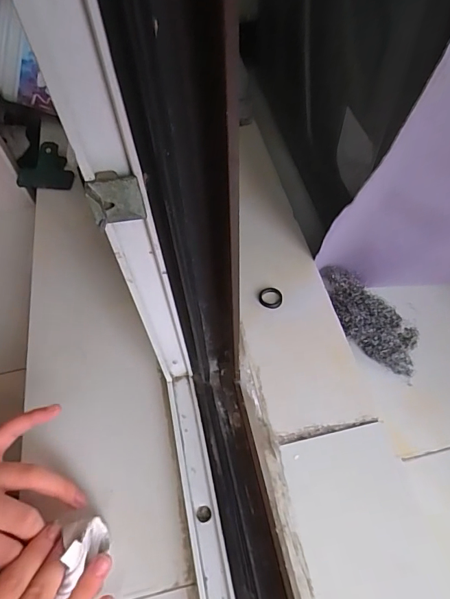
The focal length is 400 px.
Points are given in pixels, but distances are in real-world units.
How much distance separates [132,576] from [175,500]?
5.2cm

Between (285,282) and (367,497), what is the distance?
214 mm

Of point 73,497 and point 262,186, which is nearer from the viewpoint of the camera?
point 73,497

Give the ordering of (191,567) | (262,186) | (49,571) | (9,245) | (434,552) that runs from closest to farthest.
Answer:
1. (49,571)
2. (191,567)
3. (434,552)
4. (262,186)
5. (9,245)

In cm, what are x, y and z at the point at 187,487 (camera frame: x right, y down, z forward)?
(-2.6, 13.3, 28.2)

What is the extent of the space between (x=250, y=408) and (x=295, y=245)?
0.18m

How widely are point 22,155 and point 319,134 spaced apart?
41.0cm

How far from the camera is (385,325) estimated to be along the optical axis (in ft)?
1.35

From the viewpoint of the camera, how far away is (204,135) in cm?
16.2

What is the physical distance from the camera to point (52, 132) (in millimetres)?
504

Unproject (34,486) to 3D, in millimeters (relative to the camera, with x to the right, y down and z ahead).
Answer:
(-126, 125, 265)

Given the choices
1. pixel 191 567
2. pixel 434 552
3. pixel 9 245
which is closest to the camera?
pixel 191 567

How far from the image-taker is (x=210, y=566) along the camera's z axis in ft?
0.83

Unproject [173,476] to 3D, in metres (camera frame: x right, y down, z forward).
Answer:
(-0.038, 0.132, 0.297)

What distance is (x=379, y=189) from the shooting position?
0.914 feet

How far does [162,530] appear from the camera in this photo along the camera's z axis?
279mm

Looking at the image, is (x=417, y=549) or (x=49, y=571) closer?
(x=49, y=571)

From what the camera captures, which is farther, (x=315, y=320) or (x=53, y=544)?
(x=315, y=320)

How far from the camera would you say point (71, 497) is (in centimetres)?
27.7

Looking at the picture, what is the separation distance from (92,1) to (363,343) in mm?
381

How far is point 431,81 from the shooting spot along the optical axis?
18.5 centimetres

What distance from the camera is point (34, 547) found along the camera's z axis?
0.805 feet

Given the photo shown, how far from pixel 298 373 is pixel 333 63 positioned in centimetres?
38.9
